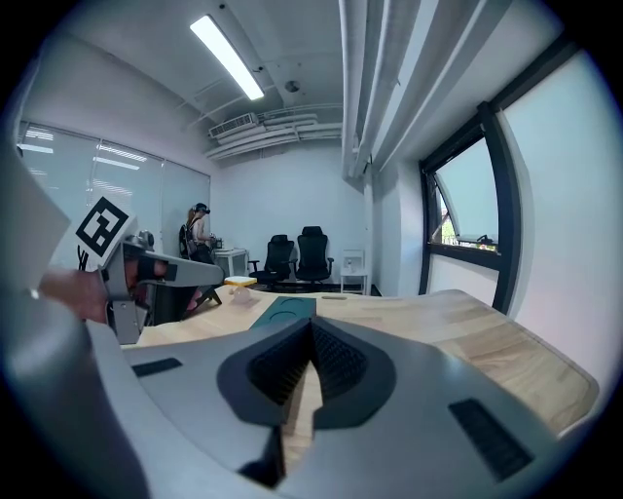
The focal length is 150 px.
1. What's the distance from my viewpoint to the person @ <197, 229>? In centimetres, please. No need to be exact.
around 204 centimetres
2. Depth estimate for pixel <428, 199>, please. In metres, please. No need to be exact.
around 1.24 metres
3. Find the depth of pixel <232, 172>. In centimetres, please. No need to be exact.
around 280 centimetres
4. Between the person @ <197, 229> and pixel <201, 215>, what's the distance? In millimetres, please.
around 271 millimetres
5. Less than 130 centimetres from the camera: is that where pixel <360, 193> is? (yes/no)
no
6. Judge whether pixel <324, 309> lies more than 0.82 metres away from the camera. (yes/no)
no
